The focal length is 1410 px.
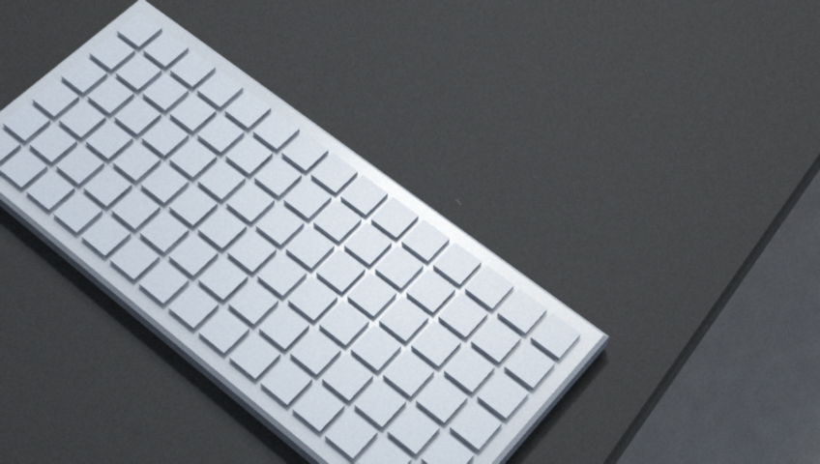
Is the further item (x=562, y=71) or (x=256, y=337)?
(x=562, y=71)

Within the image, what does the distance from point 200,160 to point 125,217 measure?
0.151 ft

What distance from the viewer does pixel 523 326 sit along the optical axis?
0.631 m

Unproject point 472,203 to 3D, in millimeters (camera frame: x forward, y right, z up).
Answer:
(684, 30, 14)

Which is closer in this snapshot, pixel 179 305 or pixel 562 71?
pixel 179 305

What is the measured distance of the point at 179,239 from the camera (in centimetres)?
65.2

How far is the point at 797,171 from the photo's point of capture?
697 millimetres

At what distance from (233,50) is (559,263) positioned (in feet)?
0.674

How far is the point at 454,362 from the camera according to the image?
62.1 cm

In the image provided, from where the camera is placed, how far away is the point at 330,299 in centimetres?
63.6

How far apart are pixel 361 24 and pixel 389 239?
141 millimetres

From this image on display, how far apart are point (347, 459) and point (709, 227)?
0.699 feet

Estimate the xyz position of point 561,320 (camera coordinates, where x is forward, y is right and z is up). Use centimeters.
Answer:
(63.3, 6.8, -4.0)

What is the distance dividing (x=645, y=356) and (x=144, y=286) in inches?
9.07

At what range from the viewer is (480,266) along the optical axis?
0.650 m

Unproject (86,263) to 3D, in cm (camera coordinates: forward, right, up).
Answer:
(64.7, -14.9, -1.4)

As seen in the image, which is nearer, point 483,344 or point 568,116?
point 483,344

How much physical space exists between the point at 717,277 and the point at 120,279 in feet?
0.914

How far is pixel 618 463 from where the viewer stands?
1.355 m

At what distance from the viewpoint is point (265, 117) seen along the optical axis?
27.20 inches

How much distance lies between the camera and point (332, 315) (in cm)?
63.2
